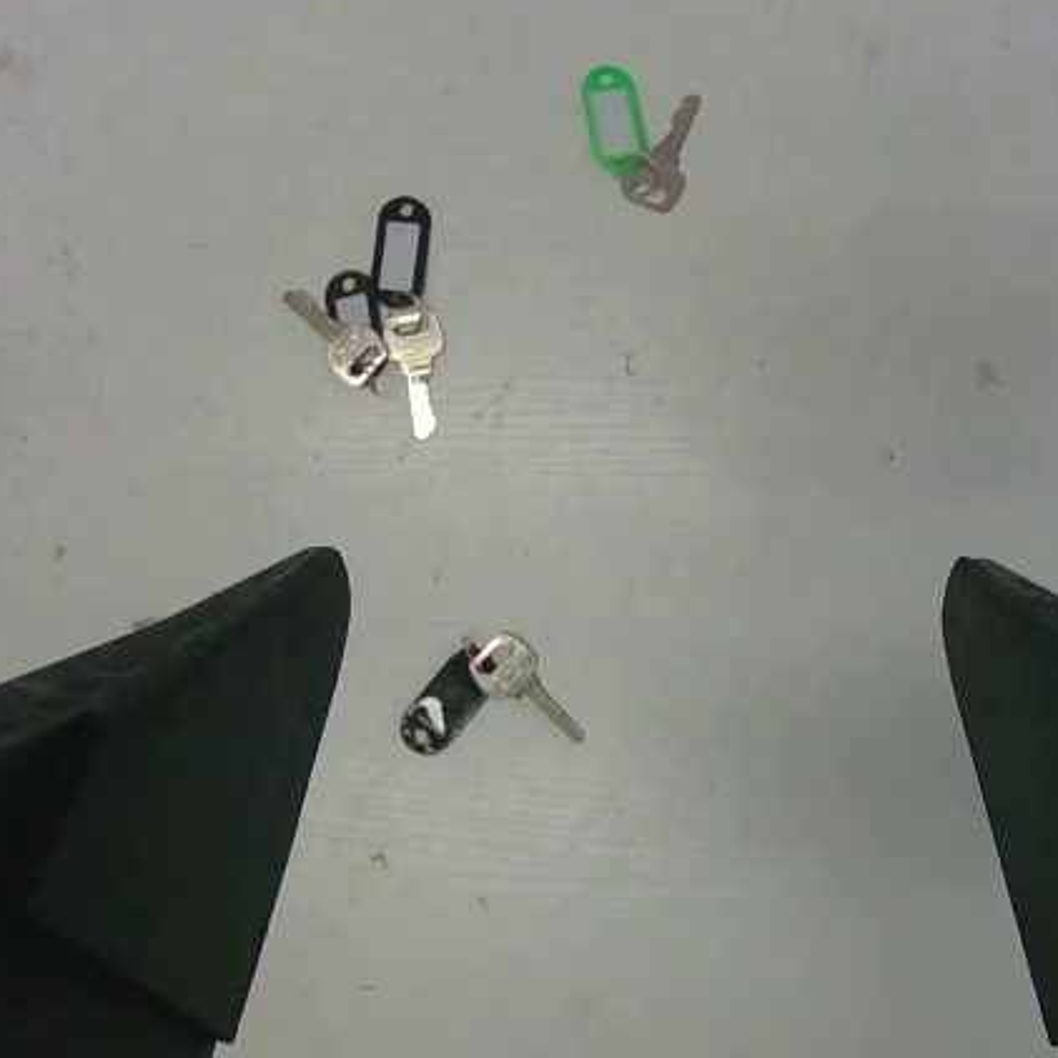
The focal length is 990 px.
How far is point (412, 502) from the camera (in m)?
0.408
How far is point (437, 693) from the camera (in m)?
0.400
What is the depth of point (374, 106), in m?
0.426
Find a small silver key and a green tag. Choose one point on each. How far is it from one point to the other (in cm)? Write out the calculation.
Small silver key: at (359, 354), depth ≈ 41.2 cm
Green tag: at (615, 129), depth ≈ 41.3 cm
Difference across the image ≈ 14.3 cm
Depth difference = 41.3 - 41.2 = 0.1 cm
Straight-line distance = √(difference across the image² + depth difference²) = √(14.3² + 0.1²) = 14.3 cm
